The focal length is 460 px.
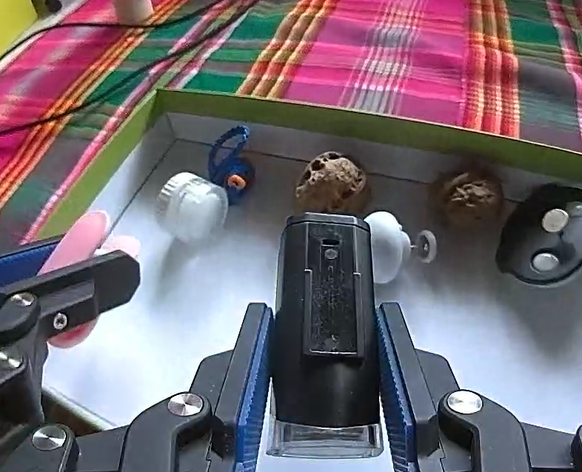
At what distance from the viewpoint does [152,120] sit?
0.699 ft

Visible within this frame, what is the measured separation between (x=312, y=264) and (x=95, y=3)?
42.8 centimetres

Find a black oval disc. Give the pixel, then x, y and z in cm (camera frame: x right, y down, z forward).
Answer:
(549,243), at (9.5, 0.4, 14.8)

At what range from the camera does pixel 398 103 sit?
23.0 centimetres

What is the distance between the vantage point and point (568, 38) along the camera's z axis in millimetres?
255

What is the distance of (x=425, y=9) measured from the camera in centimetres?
29.0

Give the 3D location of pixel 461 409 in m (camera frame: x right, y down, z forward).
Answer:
(0.031, 0.032, 0.075)

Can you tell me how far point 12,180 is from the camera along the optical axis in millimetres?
247

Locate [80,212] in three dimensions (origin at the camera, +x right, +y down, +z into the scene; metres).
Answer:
(-0.092, -0.009, 0.184)

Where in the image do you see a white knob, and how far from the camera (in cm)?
[386, 245], 15.5 cm

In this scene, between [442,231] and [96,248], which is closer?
[96,248]

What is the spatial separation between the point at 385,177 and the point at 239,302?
0.275 feet

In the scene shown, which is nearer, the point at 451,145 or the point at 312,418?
the point at 312,418

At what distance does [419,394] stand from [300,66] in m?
0.223

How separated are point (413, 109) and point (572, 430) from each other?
17.2cm

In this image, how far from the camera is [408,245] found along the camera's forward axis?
0.528 ft

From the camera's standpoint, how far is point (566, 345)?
0.142m

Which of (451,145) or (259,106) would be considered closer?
(451,145)

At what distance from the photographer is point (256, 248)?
7.42 inches
